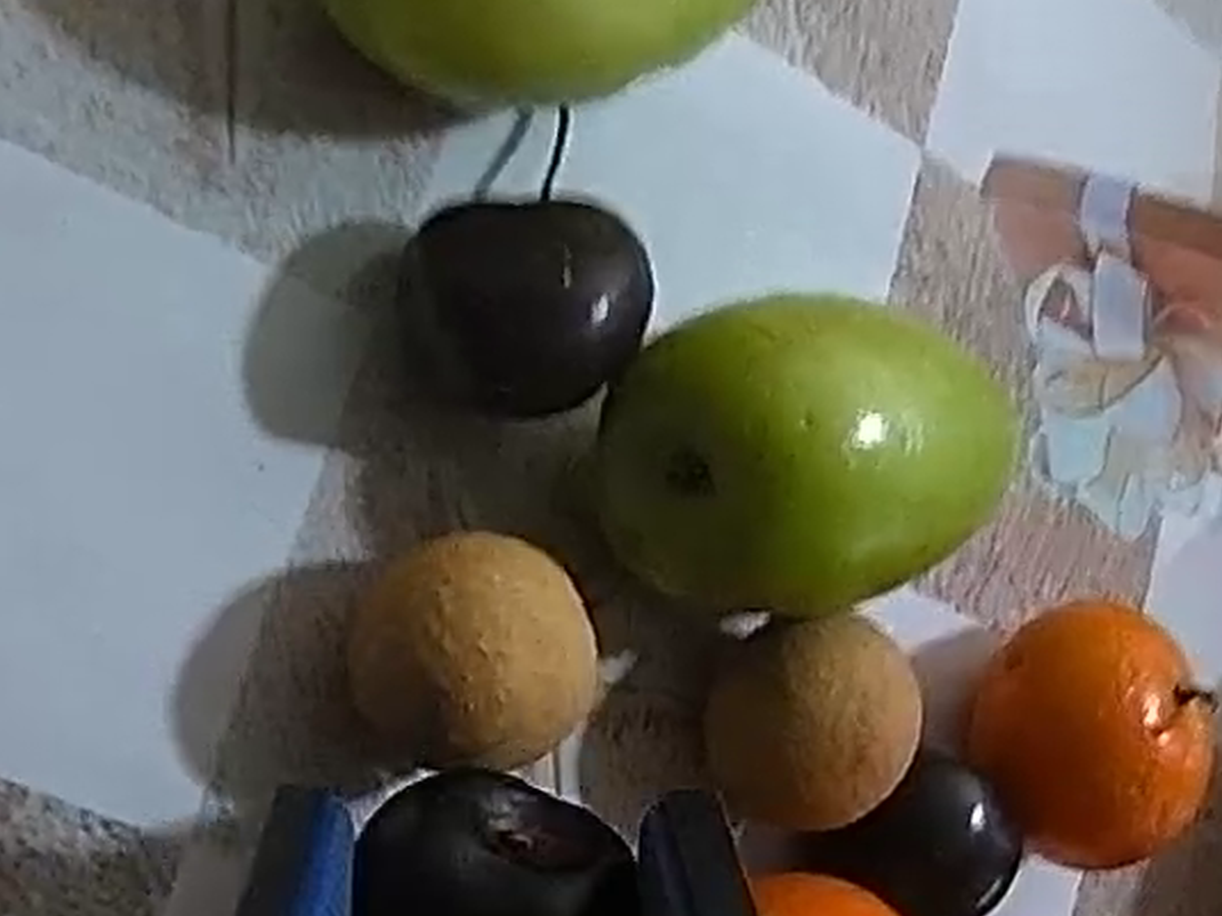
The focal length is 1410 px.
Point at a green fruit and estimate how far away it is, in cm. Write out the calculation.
Position in the image: (791, 451)
Opposite edges: (804, 295), (804, 615)
Apparent span = 615 - 295 = 320 px
True span ~ 3.4 cm
Distance = focal length * true span / apparent span = 1410 * 3.4 / 320 = 15.0 cm
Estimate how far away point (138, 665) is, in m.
0.142
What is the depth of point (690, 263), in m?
0.177
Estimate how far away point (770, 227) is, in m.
0.184
